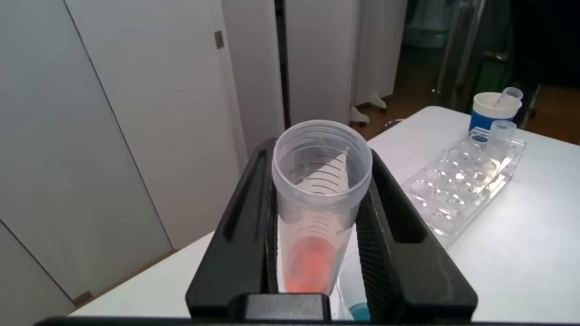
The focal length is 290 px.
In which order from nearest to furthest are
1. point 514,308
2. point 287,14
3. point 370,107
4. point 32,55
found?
point 514,308
point 32,55
point 287,14
point 370,107

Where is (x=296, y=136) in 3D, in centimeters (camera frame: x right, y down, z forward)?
(0.4, -1.0, 10.8)

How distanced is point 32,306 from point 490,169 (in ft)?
4.450

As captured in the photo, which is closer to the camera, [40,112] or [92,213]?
[40,112]

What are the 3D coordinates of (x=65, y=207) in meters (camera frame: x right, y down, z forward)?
(-0.719, 0.150, 0.953)

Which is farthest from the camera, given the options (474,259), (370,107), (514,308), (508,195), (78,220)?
(370,107)

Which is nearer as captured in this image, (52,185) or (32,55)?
(32,55)

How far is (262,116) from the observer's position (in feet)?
3.883

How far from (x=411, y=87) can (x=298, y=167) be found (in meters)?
2.700

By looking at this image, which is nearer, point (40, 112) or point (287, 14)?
point (40, 112)

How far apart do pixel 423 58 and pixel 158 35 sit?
241.2 centimetres

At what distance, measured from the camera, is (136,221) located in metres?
1.132

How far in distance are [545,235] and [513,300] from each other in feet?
0.428

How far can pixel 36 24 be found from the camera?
0.748 metres

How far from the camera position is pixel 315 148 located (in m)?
0.113

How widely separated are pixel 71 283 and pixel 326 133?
4.335 feet

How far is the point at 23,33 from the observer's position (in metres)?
0.740

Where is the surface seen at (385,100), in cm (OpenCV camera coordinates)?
(81.2, -50.0, 235.4)

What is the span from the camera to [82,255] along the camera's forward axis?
104.7 centimetres

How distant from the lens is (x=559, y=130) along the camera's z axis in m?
1.475

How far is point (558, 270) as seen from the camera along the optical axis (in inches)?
13.97

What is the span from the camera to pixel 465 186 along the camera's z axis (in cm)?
41.5

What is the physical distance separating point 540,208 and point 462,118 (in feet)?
1.004
